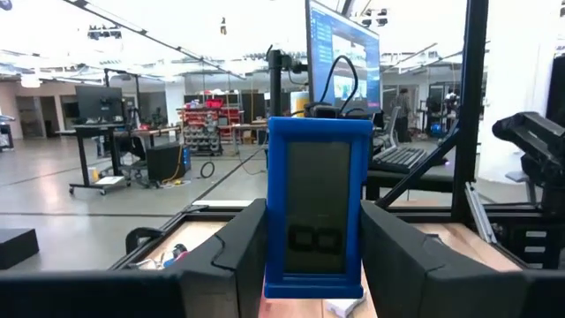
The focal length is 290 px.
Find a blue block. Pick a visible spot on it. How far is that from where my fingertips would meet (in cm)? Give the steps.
Where the fingertips would meet: pixel (311, 211), depth ≈ 11.0 cm
Blue block: pixel (319, 209), depth ≈ 9.8 cm
Forward = object depth - fingertip depth = 9.8 - 11.0 = -1.2 cm
Right of the fingertips ≈ 0.1 cm
Down from the fingertips ≈ -0.3 cm
Total distance = √(forward² + right² + down²) = √((-1.2)² + 0.1² + (-0.3)²) = 1.2 cm
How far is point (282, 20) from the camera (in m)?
4.347
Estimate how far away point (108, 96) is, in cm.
322.1
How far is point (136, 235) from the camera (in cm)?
60.8
